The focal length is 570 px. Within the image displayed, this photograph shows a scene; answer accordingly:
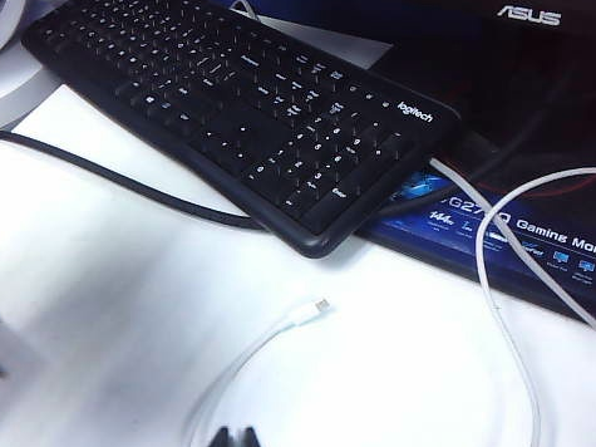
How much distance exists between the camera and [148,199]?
0.44 meters

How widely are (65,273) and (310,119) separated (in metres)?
0.21

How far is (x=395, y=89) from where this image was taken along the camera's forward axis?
16.54 inches

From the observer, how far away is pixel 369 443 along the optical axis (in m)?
0.31

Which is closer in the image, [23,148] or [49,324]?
[49,324]

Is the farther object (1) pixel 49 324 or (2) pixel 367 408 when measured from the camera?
(1) pixel 49 324

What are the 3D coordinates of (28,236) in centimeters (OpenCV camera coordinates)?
(-20.8, 1.0, 43.9)

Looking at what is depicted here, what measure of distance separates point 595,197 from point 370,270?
5.92 inches

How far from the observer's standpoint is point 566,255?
35.0cm

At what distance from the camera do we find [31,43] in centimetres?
56.6

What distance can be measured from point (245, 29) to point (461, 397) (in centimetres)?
34.9

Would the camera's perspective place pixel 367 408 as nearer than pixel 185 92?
Yes

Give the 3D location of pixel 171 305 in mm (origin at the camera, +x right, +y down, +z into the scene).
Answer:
(-85, 55, 382)

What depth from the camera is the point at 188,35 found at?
515 mm

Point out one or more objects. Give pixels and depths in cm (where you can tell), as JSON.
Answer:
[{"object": "black keyboard", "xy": [245, 98], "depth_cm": 44.8}, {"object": "Type-C charging cable", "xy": [255, 352]}]

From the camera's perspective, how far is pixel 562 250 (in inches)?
13.86

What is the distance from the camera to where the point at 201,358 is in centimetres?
35.6

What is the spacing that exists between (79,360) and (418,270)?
226 millimetres
